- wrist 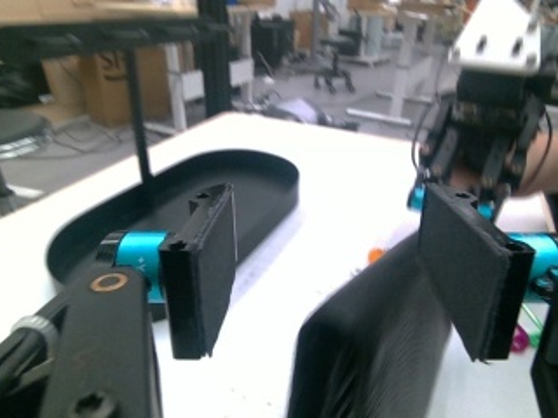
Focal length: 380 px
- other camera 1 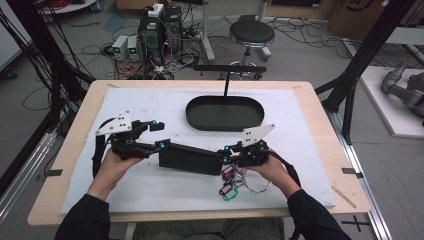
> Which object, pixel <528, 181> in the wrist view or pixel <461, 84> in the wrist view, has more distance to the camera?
pixel <528, 181> in the wrist view
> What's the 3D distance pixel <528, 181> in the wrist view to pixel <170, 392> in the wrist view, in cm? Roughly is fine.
33
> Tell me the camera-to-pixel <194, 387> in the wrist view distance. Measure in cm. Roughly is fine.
24
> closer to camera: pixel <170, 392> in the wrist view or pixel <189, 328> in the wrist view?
pixel <189, 328> in the wrist view
